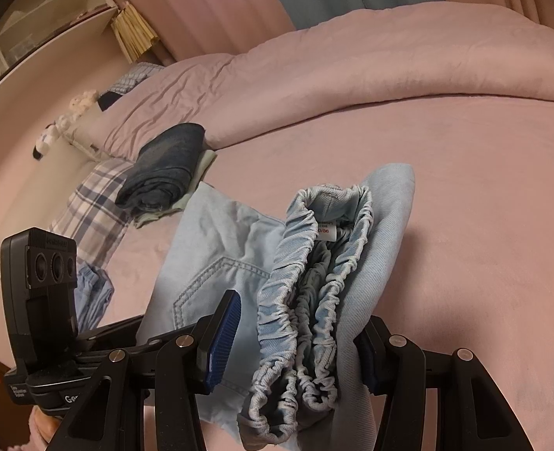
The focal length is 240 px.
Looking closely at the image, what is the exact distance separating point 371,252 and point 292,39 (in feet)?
2.667

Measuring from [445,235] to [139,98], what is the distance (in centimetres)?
91.8

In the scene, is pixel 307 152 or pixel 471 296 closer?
pixel 471 296

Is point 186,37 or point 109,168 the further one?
point 186,37

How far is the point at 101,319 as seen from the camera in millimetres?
368

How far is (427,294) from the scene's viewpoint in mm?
142

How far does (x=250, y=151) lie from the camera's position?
0.413m

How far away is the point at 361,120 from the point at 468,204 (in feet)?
0.657

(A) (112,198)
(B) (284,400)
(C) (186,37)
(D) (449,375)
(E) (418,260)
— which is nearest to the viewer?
(D) (449,375)

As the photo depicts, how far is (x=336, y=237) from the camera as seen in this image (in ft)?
0.373

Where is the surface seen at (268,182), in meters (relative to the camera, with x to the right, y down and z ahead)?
(-0.012, -0.058, 0.324)

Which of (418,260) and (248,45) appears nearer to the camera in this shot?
(418,260)

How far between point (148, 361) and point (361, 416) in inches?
3.35

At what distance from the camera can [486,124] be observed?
18.3cm

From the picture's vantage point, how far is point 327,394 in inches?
3.14

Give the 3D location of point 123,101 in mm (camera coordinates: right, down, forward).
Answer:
(-555, -442, 648)

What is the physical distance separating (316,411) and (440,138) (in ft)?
0.912

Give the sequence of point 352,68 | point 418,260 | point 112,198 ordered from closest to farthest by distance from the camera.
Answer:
point 418,260, point 352,68, point 112,198

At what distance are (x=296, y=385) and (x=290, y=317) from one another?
0.096 ft

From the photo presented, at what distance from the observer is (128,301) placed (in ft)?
1.108

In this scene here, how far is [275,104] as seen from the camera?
38.9cm

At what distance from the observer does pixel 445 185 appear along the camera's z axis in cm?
18.1

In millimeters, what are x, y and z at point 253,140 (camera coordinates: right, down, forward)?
(-46, -159, 436)
